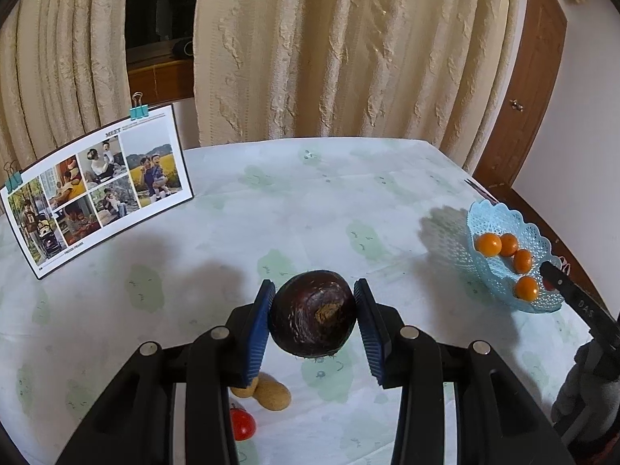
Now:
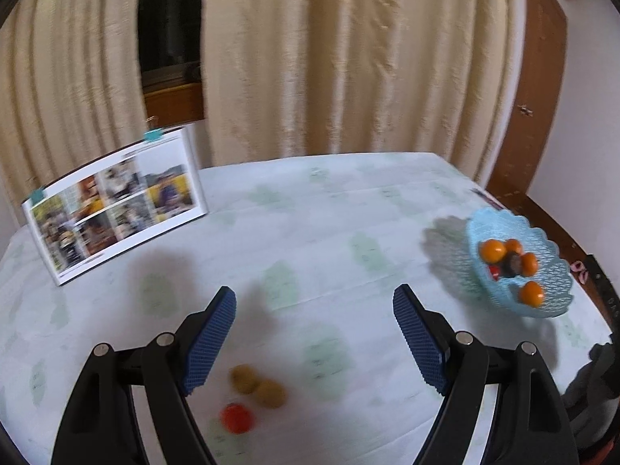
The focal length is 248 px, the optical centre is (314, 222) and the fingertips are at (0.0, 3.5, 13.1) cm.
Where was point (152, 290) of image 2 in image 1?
[137, 282]
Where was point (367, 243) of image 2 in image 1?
[364, 231]
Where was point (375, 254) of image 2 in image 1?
[373, 243]
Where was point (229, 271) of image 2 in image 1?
[220, 260]
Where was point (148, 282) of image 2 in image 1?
[133, 273]
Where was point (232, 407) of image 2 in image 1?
[233, 411]
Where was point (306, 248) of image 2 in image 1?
[301, 235]
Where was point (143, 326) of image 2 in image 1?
[131, 322]
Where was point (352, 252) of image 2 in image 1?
[350, 240]
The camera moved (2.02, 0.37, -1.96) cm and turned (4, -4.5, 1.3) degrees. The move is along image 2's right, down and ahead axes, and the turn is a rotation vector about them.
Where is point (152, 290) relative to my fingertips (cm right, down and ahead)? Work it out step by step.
Same point in image 1: (137, 282)
Lens distortion: too large to triangulate
Depth by eye ~ 24.9 cm
Right of the camera ~ -20.0 cm
Down from the camera ~ 8.4 cm
Offset = (right, down, depth) - fingertips = (-20.0, 8.4, 24.9) - (0.0, 3.5, 13.1) = (-20.0, 4.9, 11.8) cm
Is that point where the fingertips would close? no
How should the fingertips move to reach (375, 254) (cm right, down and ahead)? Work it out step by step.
Same point in image 1: (373, 243)
Lens distortion: small
With the camera's turn undone = (373, 243) rotated by (-4, 4.5, -1.3) degrees = (395, 260)
Disparity in x = 395 - 375 = 20 px
Pixels from centre = 395 - 314 = 81 px
Depth = (focal length * move right - pixels from centre * move ahead) / disparity = (248 * 2.02 - 81 * (-1.96)) / 20 = (500.96 - (-158.76)) / 20 = 659.72 / 20 = 33.0 cm
Right of the camera ~ 8.3 cm
Down from the camera ~ 4.3 cm
Offset = (right, down, depth) - fingertips = (8.3, 4.3, 33.0) - (0.0, 3.5, 13.1) = (8.3, 0.8, 19.9) cm
Is that point where the fingertips would close? no
